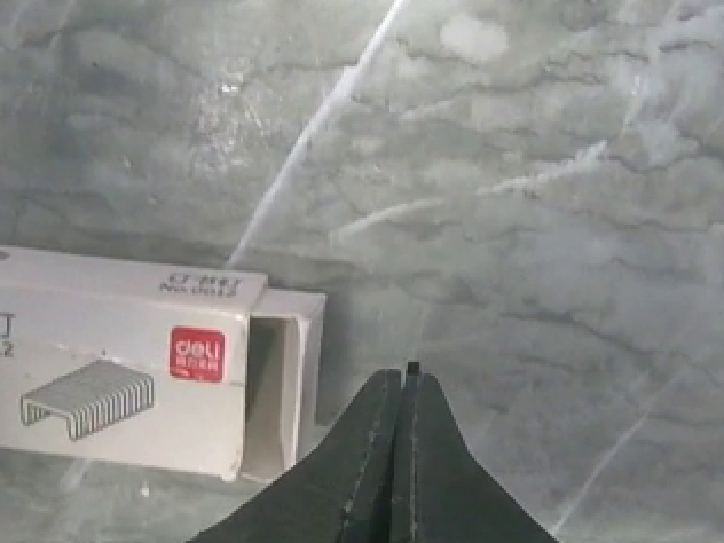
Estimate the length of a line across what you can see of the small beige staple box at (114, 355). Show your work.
True span ≈ 3.3 cm
Opposite edges: (103, 459), (125, 261)
Apparent span = √((125 - 103)² + (459 - 261)²) = 199 px
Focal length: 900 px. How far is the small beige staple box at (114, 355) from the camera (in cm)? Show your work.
Depth = focal length × true span / apparent span = 900 × 3.3 / 199 = 14.9 cm
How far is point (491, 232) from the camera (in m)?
0.15
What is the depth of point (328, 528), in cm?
8.3
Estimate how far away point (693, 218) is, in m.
0.14
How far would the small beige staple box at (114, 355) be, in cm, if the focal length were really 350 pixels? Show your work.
Depth = focal length × true span / apparent span = 350 × 3.3 / 199 = 5.8 cm
